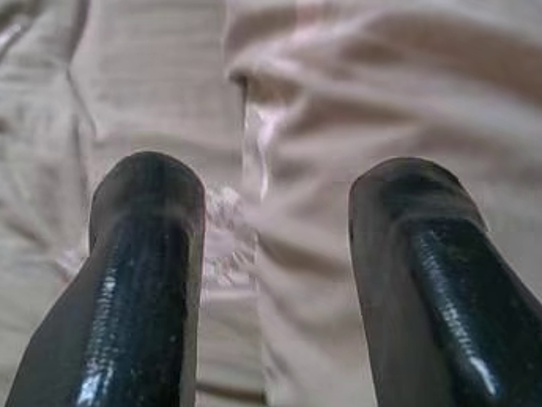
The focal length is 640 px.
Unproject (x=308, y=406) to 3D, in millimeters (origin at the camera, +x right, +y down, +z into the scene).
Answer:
(14, 81, 263)

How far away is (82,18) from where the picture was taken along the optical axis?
1.561ft

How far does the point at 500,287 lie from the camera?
0.068 metres

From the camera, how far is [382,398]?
9.0 centimetres

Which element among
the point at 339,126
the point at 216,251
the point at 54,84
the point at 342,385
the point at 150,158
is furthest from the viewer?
the point at 54,84

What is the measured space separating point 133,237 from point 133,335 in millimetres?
15

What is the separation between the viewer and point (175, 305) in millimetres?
66

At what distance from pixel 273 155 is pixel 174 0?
21.9 cm

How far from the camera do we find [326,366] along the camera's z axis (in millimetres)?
262

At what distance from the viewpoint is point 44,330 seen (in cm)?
6.8

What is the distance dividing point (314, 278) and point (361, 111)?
8.0 centimetres

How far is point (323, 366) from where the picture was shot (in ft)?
0.863

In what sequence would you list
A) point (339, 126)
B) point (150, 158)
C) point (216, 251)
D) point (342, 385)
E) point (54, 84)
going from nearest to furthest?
point (150, 158)
point (342, 385)
point (339, 126)
point (216, 251)
point (54, 84)

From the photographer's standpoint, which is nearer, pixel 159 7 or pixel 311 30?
pixel 311 30

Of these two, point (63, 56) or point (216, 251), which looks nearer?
point (216, 251)

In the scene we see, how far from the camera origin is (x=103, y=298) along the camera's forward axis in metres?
0.064

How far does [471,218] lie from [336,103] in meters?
0.226

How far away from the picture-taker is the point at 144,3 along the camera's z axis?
1.574ft

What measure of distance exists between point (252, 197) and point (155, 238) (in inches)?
10.56

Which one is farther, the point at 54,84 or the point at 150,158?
the point at 54,84

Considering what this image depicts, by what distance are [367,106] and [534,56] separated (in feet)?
0.260

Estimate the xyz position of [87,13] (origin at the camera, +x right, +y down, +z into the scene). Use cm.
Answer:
(-14.4, -14.8, 47.8)

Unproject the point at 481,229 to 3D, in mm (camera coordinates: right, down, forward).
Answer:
(26, 3, 80)
